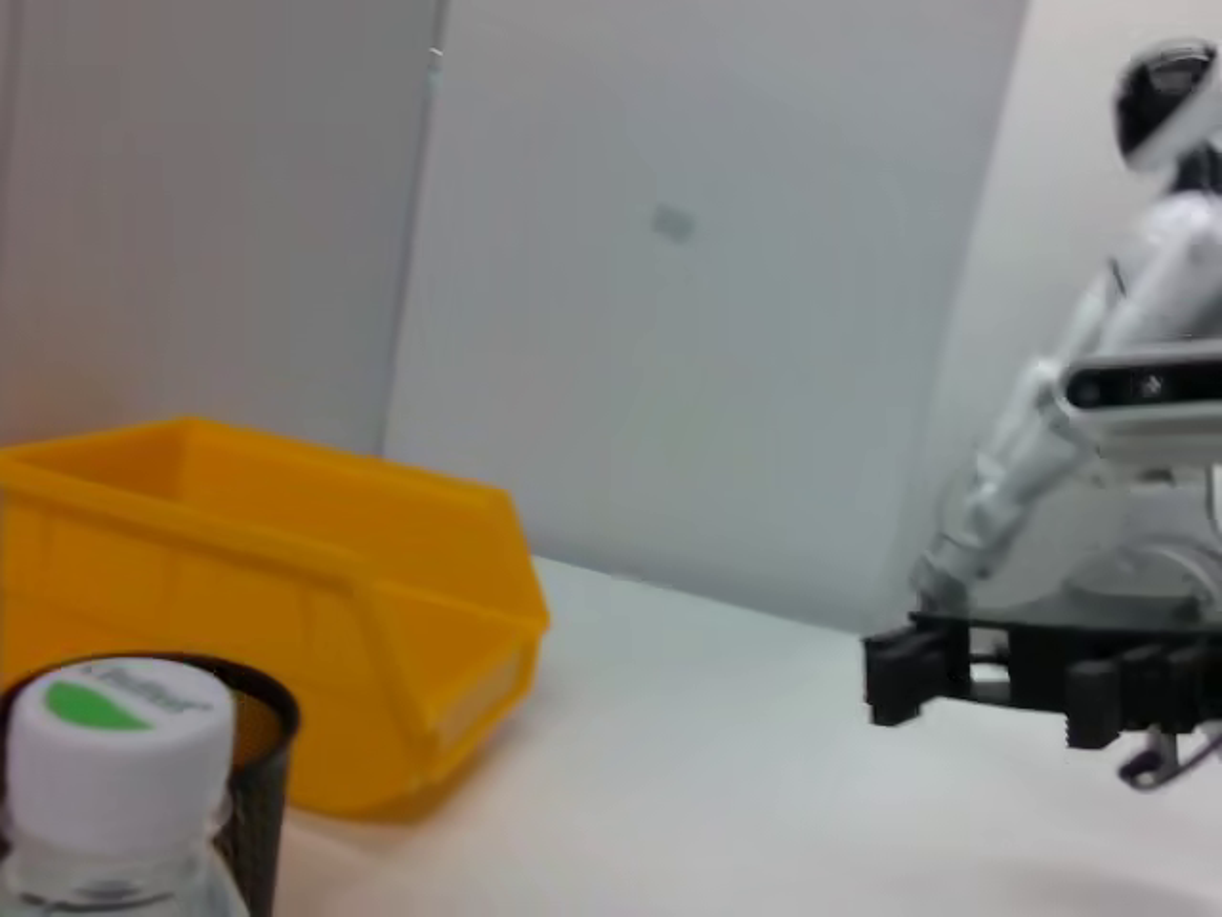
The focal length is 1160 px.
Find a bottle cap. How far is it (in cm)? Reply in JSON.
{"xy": [115, 725], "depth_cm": 17.3}
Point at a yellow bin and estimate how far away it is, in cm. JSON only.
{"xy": [289, 595], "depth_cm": 45.1}
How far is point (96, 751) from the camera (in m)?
0.168
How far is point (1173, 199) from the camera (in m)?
1.888
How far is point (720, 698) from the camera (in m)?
0.660
